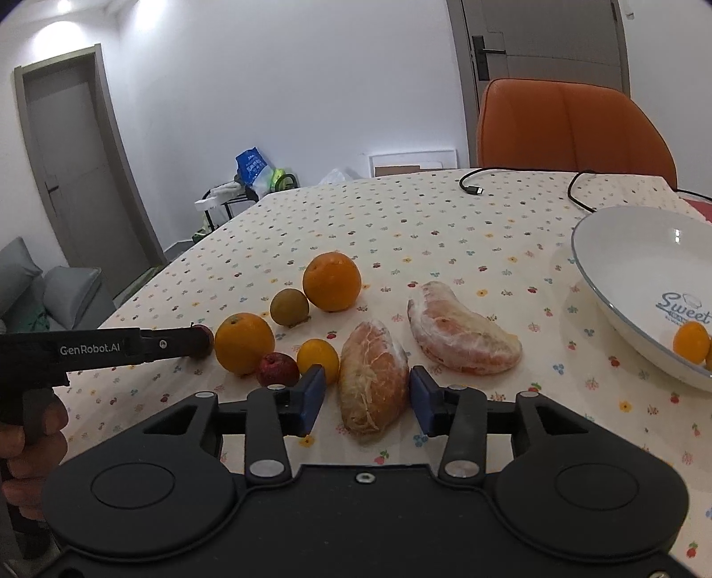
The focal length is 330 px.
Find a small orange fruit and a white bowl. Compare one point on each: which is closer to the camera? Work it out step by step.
Small orange fruit: pixel (332, 278), depth ≈ 21.7 cm
White bowl: pixel (646, 262), depth ≈ 19.2 cm
Depths: 19.2 < 21.7
Answer: white bowl
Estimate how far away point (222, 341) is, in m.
0.18
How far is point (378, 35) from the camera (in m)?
1.25
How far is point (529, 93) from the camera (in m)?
0.50
